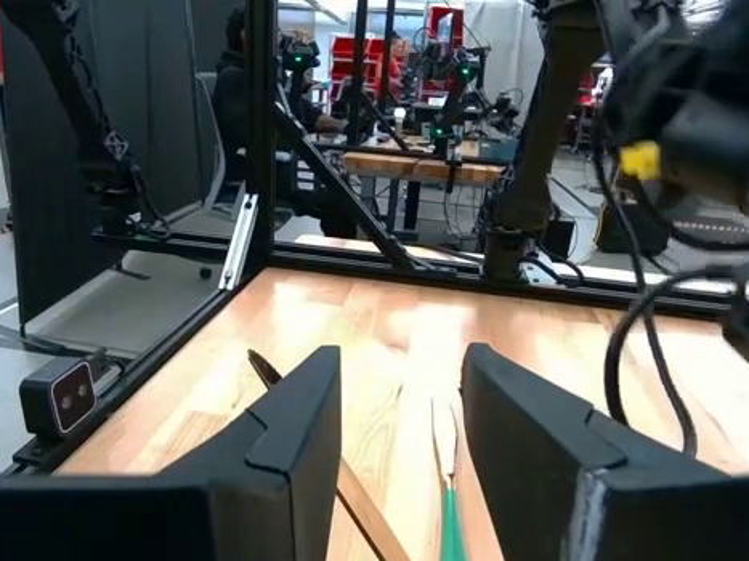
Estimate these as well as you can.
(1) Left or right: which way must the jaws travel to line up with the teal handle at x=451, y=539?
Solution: right
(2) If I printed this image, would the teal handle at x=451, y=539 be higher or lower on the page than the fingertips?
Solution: lower
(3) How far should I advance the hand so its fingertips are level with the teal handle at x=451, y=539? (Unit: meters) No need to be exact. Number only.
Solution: 0.16
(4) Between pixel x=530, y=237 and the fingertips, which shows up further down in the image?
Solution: the fingertips
